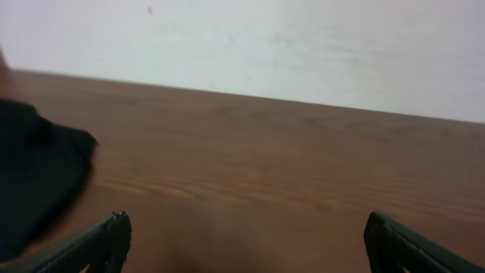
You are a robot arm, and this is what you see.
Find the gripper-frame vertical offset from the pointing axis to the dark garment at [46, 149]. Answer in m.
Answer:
0.073 m down
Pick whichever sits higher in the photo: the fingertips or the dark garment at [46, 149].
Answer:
the dark garment at [46, 149]
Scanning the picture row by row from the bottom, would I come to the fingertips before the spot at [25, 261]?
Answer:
no
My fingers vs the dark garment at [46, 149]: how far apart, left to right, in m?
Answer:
0.245 m left
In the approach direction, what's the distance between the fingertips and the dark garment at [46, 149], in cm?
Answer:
19.2 cm
